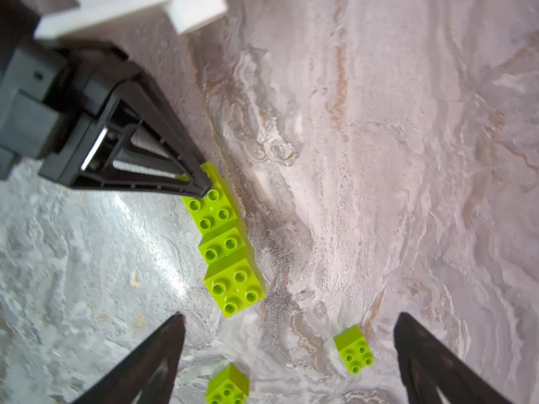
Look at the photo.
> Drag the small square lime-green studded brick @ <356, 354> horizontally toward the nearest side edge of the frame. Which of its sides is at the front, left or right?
right
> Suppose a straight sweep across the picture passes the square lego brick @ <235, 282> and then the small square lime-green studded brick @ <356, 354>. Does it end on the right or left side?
right
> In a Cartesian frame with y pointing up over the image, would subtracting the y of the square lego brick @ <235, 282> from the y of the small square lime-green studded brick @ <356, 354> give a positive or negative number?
negative
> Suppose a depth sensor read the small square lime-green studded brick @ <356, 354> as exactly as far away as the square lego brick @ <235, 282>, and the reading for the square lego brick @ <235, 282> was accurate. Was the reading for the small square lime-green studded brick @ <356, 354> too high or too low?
too low
